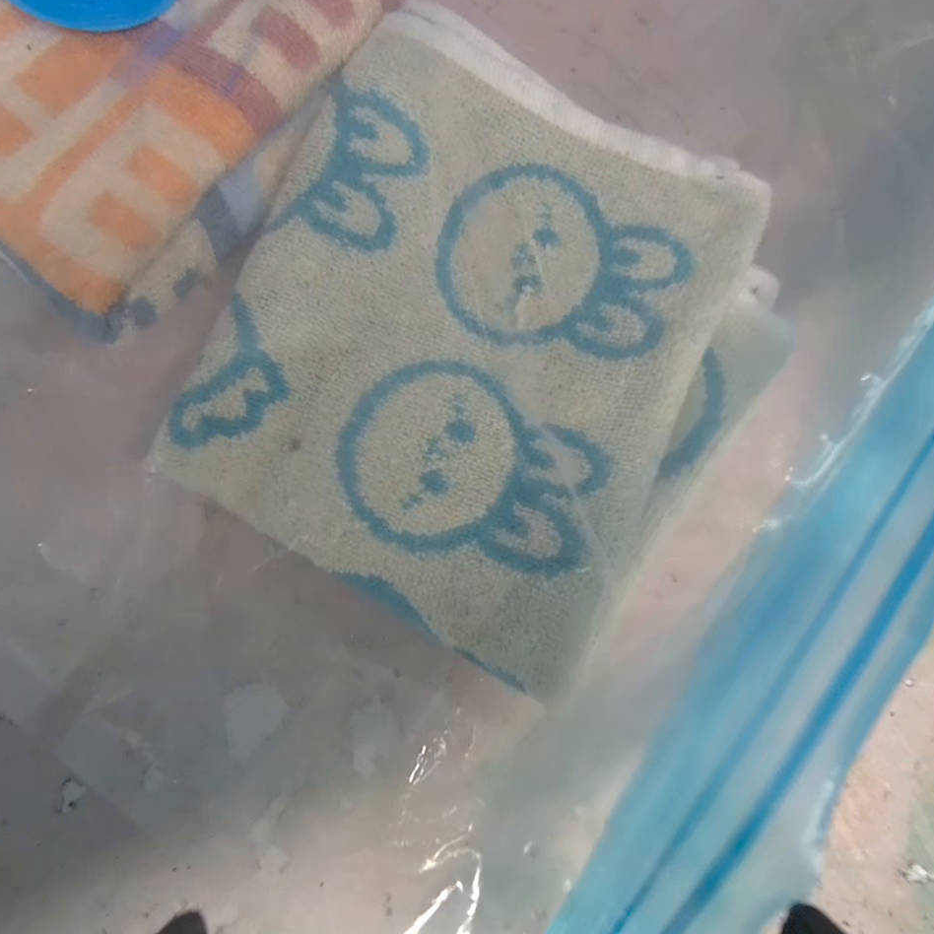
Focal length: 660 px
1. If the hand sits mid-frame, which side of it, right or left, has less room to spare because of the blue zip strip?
right
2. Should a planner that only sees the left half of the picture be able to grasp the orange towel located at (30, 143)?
yes
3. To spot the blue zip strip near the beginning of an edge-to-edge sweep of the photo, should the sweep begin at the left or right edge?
right
